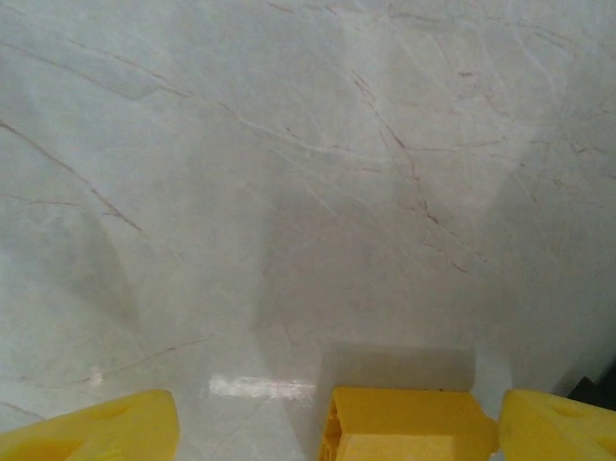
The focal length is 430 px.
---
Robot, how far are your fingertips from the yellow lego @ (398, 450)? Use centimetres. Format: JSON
{"estimate_cm": 1.8}

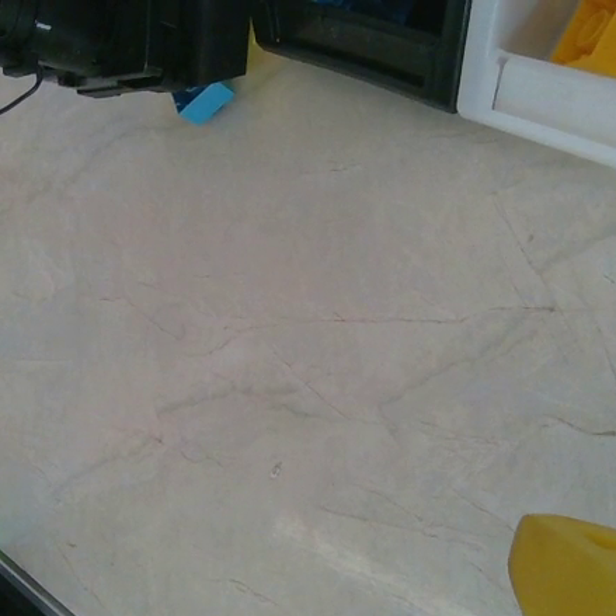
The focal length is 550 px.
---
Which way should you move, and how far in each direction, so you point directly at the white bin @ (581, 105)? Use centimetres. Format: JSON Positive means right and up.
{"right_cm": 11.6, "up_cm": 6.1}

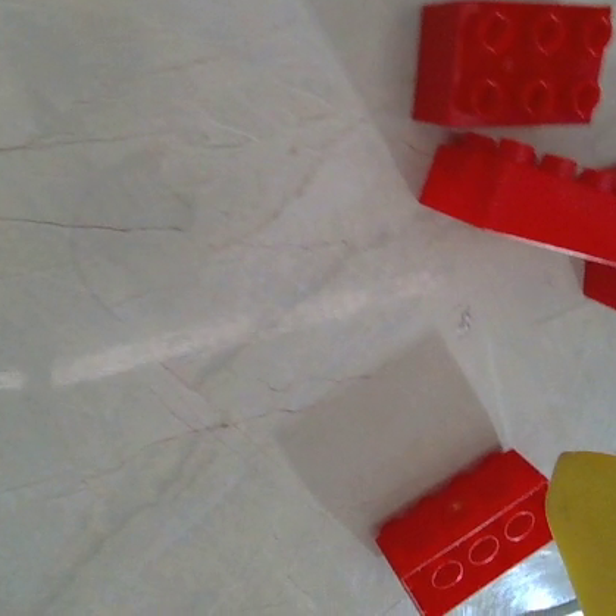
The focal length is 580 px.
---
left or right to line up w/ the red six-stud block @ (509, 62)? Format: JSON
{"estimate": "right"}

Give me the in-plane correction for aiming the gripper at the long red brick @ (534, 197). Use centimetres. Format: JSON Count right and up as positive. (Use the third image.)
{"right_cm": 7.4, "up_cm": 2.1}

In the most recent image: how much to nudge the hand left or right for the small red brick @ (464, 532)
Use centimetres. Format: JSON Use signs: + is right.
{"right_cm": 7.3}

